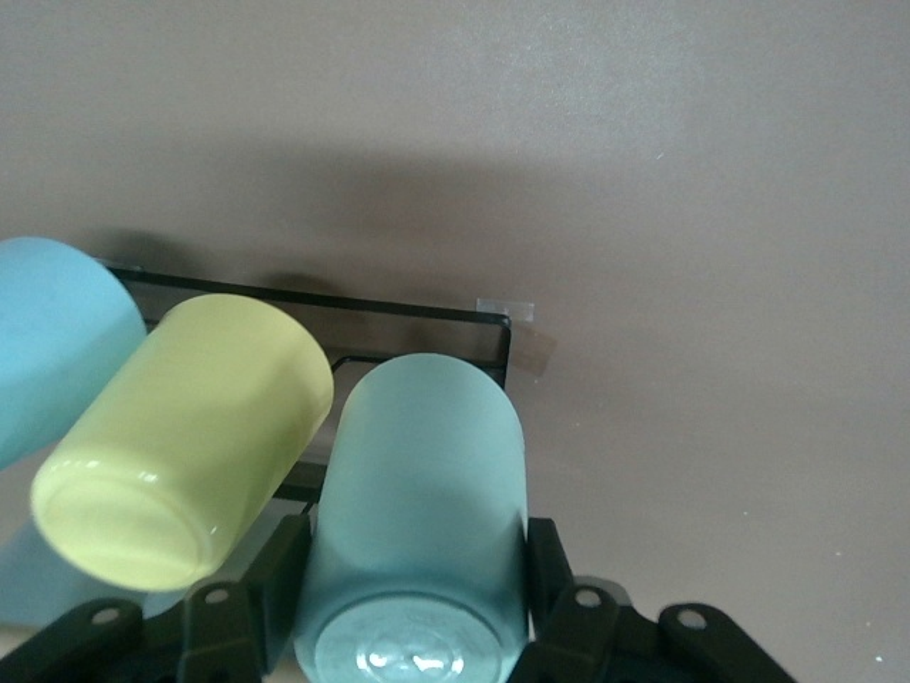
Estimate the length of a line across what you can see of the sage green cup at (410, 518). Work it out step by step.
Actual size ≈ 5.5 cm
Endpoints: (316, 518), (528, 518)
Size in the image = 528 - 316 = 212 px
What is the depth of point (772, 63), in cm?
24.0
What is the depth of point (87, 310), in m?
0.20
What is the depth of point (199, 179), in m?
0.27
